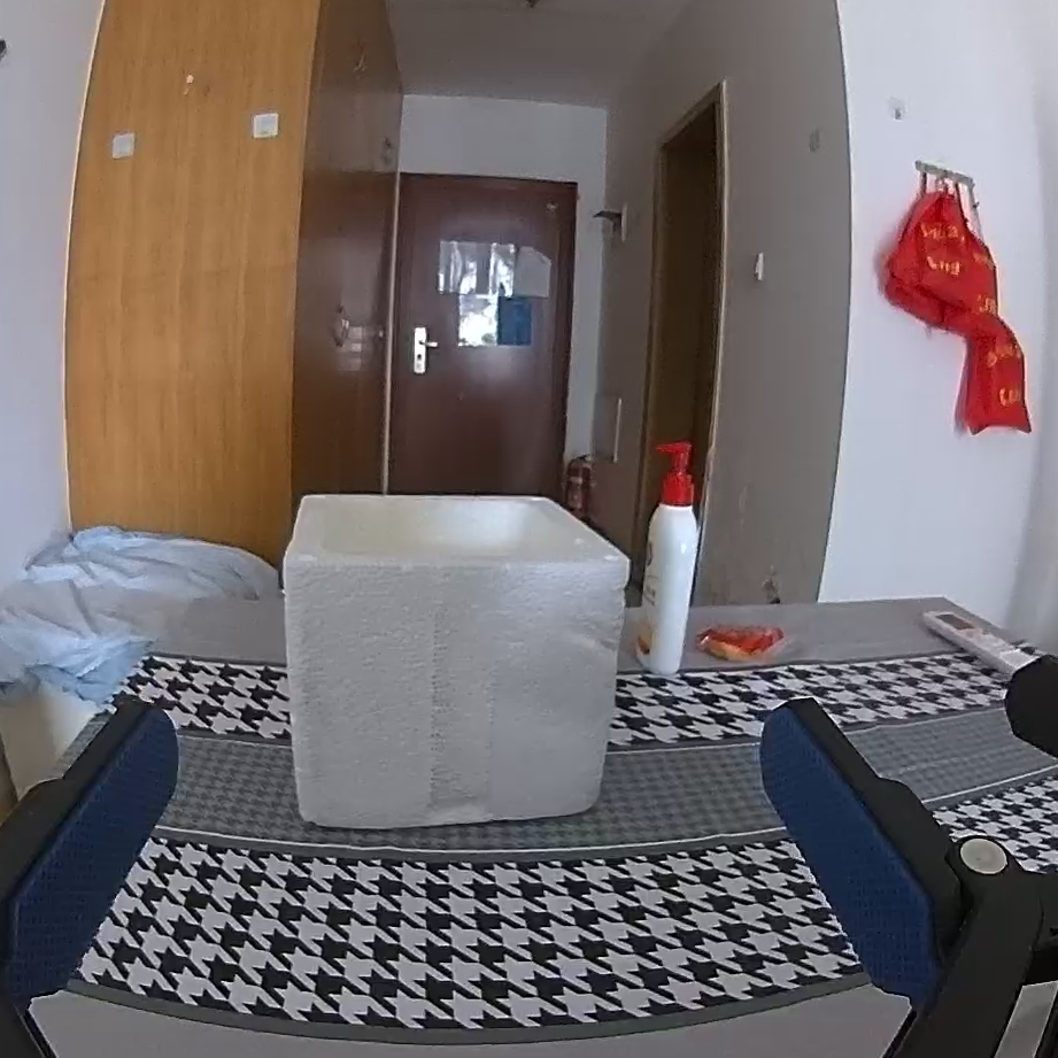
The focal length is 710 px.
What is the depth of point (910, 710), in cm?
50.6
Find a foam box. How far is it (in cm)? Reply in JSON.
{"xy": [452, 677], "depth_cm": 35.9}
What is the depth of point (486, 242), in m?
3.904
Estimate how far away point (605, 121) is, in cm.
376.4
